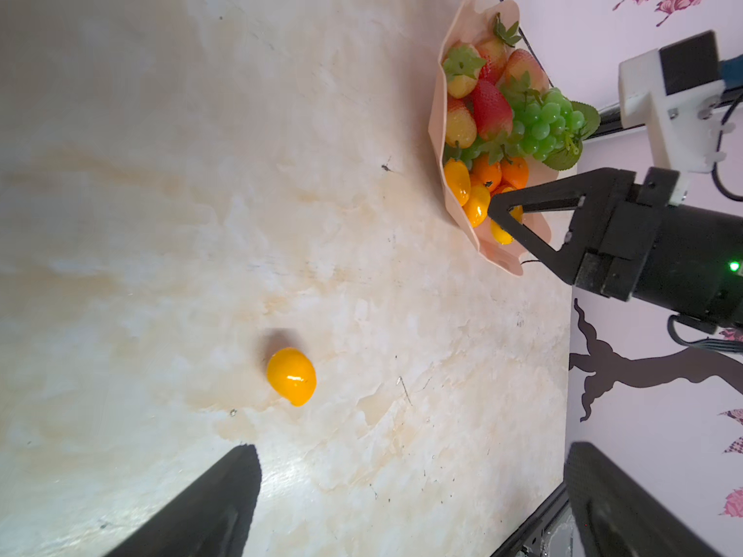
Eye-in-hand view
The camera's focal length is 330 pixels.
To line the hand up with the slim red strawberry seen at <491, 106>, how far left or right, and how far up or down (meters)? A rough figure will do. Format: JSON Positive means right and down.
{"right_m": 0.08, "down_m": -0.09}
From fingertips to the yellow-orange tomato seen at <455, 169>, what's the distance (meters)? A rough figure will do. Format: JSON
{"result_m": 0.25}
How far away along the pointing direction is the slim red strawberry seen at <491, 106> from the gripper fingertips (meters)? A rough figure will do. Format: JSON
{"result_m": 0.28}
